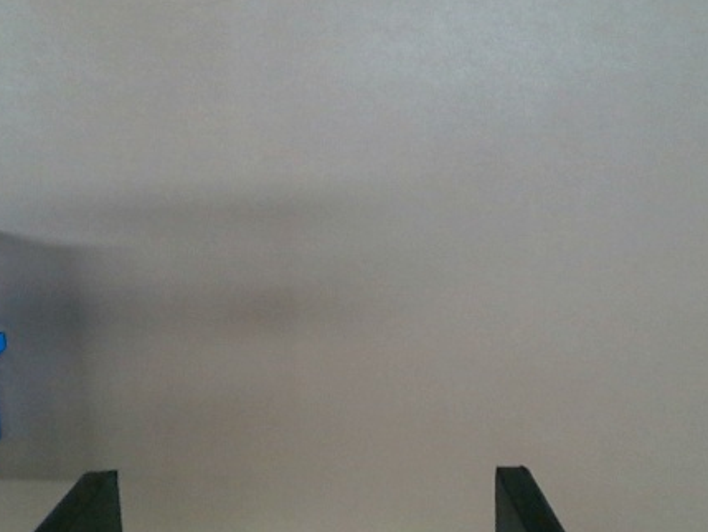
> Can you tell how far the surface at <656, 413> is from the camera? Report lengths in centimetres. Digits only.
67.0
> What depth would a depth sensor at the camera report for the surface at <415, 128>? Report lengths in centimetres. Digits only.
60.4
> What's the range from the camera to the surface at <311, 167>? Report lengths in centimetres. Digits only.
61.6
> At what distance from the camera does the surface at <553, 339> appear? Report lengths in centimetres. Digits only.
65.3
> I need to know if the surface at <283, 43> is closer than 80 centimeters to the camera. Yes or no?
Yes.
> The surface at <70, 215> is how far from the camera? Report lengths in centimetres. Digits only.
63.5
